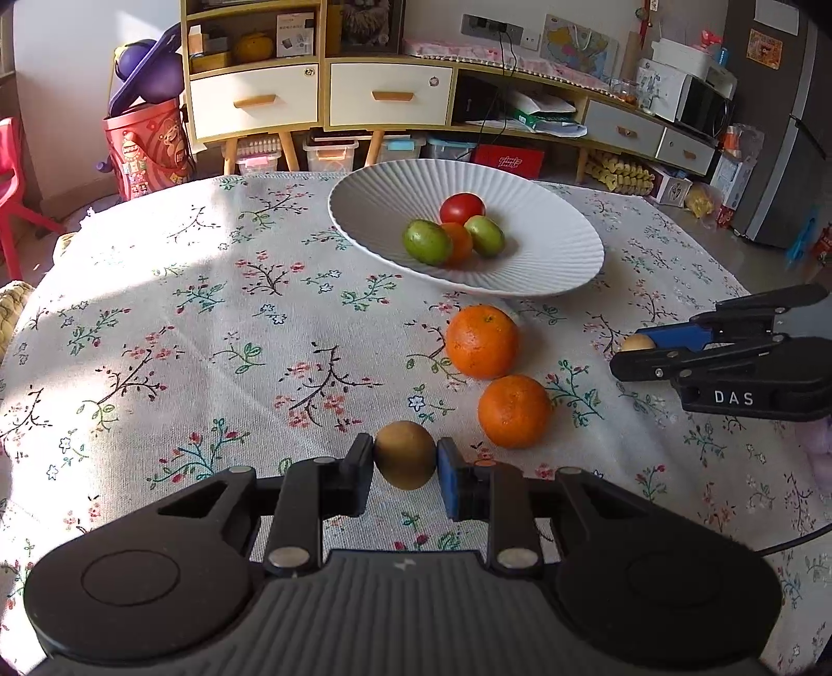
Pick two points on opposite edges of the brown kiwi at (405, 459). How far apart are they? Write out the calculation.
True size ≈ 2.8 cm
Opposite edges: (405, 420), (405, 490)
Size in pixels = 490 - 420 = 70 px
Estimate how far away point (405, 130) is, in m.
1.125
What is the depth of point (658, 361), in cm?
17.0
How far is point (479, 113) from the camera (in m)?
1.081
